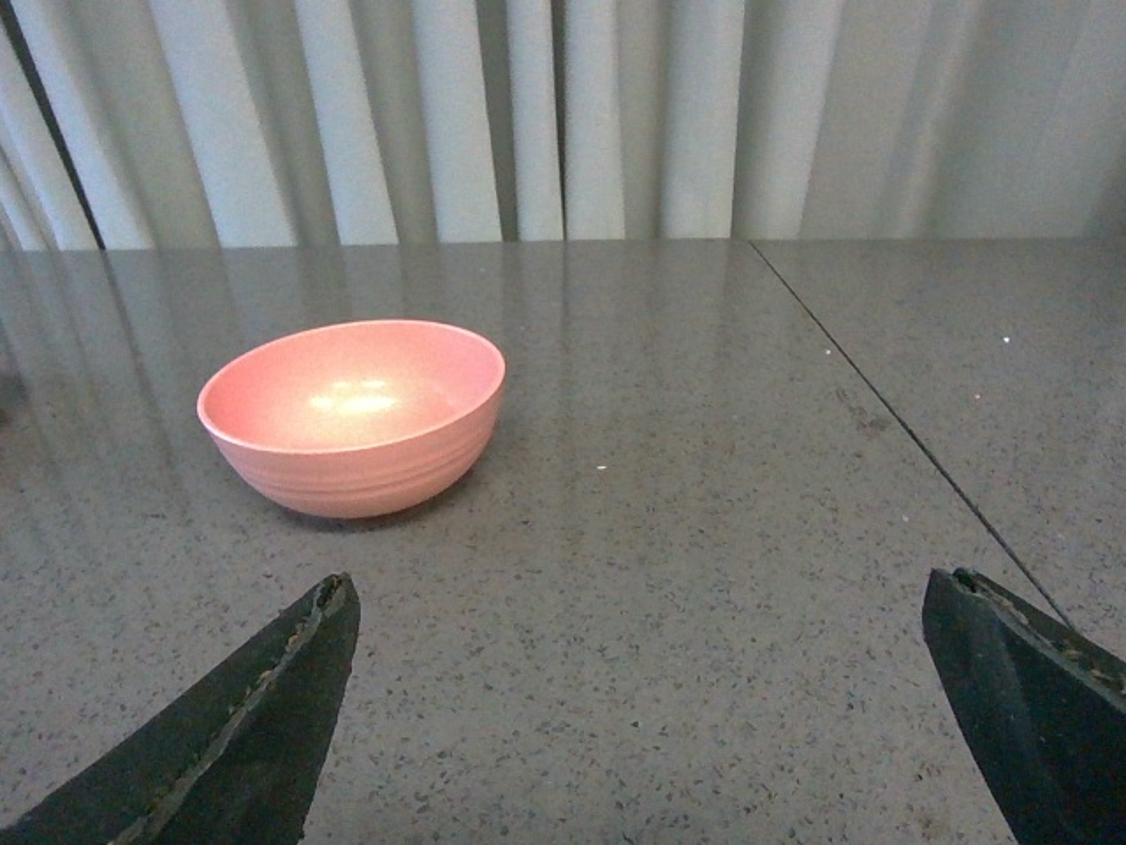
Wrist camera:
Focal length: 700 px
<question>Teleop here, how wide is the bowl so I can set the jaws?
Options: 12cm | 5cm | 8cm</question>
<answer>12cm</answer>
<question>how far away is the bowl from the camera in this shot
Options: 80cm | 39cm</question>
<answer>39cm</answer>
